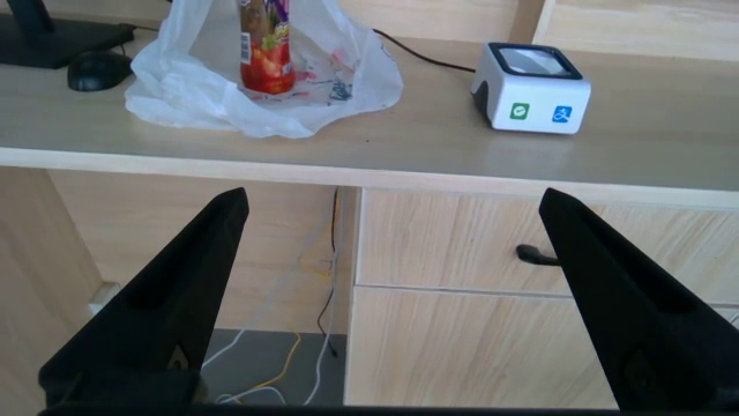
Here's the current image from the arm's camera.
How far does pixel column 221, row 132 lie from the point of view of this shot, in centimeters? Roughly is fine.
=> I'd say 36 cm.
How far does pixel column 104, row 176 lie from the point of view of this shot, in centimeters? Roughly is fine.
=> I'd say 88 cm.
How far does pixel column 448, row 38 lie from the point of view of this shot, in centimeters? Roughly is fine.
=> I'd say 70 cm.
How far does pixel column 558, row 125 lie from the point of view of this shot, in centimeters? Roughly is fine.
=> I'd say 39 cm.
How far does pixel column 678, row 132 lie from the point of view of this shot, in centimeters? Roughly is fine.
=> I'd say 44 cm.
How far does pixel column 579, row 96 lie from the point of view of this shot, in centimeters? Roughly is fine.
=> I'd say 38 cm.
